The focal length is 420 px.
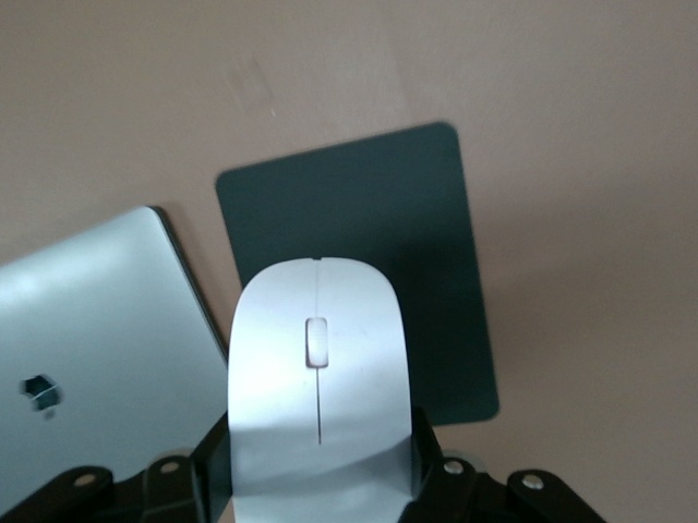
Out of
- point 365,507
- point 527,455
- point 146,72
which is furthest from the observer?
point 527,455

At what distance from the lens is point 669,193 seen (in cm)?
25.1

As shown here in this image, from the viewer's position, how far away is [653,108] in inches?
9.54

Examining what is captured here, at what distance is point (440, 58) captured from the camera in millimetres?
250

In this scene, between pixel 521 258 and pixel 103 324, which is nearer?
pixel 521 258

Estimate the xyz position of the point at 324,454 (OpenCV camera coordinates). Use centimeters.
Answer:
(-0.9, 6.3, 14.0)

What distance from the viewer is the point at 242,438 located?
140 mm

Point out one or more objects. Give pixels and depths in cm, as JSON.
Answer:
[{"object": "mouse", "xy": [319, 387], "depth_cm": 14.3}]

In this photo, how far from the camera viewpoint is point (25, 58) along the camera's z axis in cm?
28.1

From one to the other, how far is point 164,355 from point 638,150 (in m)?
0.339

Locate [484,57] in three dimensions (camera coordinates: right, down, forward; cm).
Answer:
(7.8, -12.3, 24.7)

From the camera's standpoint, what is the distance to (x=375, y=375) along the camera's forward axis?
0.144 meters

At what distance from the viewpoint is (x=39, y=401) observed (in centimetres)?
32.9

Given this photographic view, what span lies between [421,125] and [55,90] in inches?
9.75

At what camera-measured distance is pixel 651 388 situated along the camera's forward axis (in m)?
0.279

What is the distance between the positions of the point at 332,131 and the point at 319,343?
0.542ft

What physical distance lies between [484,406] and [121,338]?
0.266m

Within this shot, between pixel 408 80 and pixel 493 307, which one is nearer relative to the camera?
pixel 408 80
